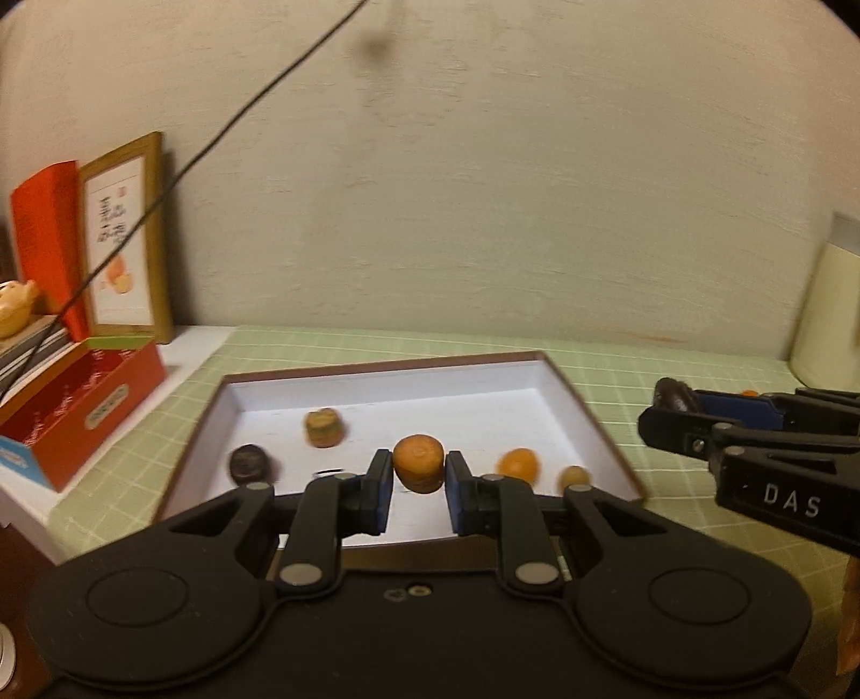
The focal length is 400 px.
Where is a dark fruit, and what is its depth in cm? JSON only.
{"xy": [249, 463], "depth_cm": 29.0}
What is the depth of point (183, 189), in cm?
52.1
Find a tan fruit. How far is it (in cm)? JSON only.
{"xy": [323, 426], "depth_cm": 33.5}
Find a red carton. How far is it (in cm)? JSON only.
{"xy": [81, 409], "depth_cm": 30.3}
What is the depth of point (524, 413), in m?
0.38
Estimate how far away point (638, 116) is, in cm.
38.1
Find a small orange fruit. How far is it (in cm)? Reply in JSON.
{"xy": [418, 466], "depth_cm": 14.0}
